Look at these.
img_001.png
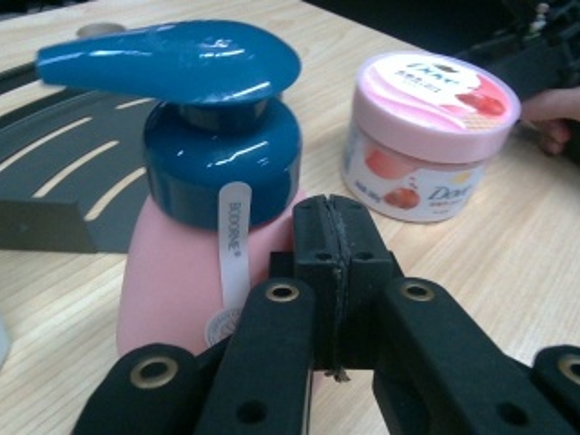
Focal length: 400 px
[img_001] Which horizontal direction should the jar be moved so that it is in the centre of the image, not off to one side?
left
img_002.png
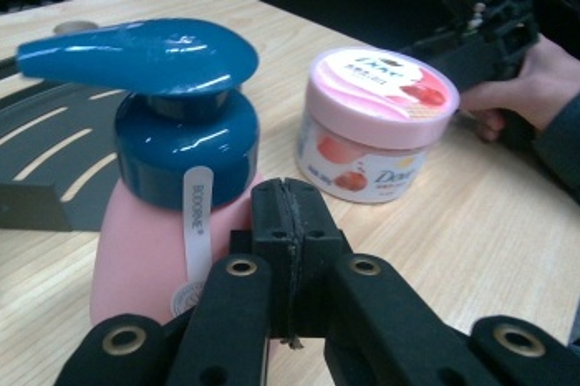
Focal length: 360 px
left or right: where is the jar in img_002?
right
